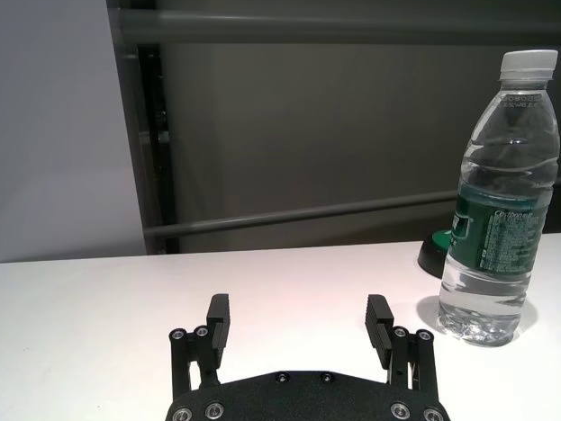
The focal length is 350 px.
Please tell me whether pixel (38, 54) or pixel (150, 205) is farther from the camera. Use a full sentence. Between pixel (150, 205) and pixel (38, 54), the one that lies farther from the camera is pixel (150, 205).
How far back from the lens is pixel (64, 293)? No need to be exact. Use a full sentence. The distance from the camera to pixel (64, 293) comes out to 37 cm.
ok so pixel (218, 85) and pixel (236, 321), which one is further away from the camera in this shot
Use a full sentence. When pixel (218, 85) and pixel (236, 321) are compared by camera distance, the farther is pixel (218, 85).
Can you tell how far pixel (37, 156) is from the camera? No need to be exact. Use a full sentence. Pixel (37, 156) appears at a camera distance of 41 cm.
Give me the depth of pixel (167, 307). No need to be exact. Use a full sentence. From where the picture was taken, pixel (167, 307) is about 34 cm away.
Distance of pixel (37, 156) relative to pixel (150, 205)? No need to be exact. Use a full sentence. The vector from pixel (150, 205) to pixel (37, 156) has a length of 21 cm.
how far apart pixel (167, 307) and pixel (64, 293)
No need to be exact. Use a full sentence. The Euclidean distance from pixel (167, 307) to pixel (64, 293) measures 12 cm.
